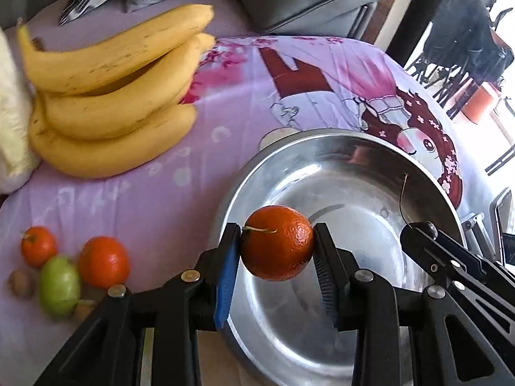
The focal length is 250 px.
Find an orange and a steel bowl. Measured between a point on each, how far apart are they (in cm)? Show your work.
Orange: at (278, 252), depth ≈ 10.2 cm
Steel bowl: at (342, 178), depth ≈ 23.3 cm
Gap in the image plane ≈ 7.0 cm
Depth gap = 23.3 - 10.2 = 13.1 cm
Total distance = √(gap in the image plane² + depth gap²) = √(7.0² + 13.1²) = 14.9 cm
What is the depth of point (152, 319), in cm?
6.3
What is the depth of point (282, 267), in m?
0.104
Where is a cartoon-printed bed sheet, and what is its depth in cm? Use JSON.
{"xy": [255, 91], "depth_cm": 28.2}
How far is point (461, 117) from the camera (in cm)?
124.1
